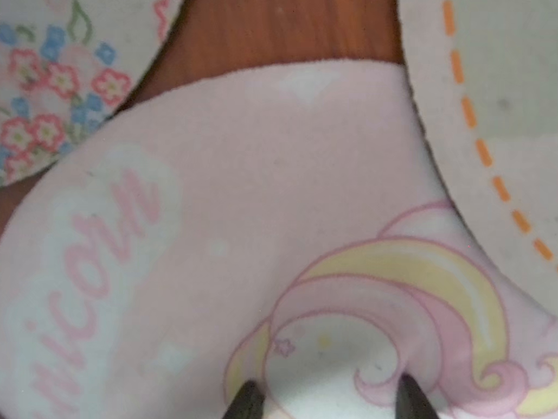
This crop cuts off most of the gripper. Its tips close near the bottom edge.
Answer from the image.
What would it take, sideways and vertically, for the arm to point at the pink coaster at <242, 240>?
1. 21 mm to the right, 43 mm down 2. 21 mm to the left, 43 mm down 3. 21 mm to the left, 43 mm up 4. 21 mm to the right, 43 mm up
3.
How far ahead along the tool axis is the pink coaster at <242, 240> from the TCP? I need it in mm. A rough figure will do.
6 mm
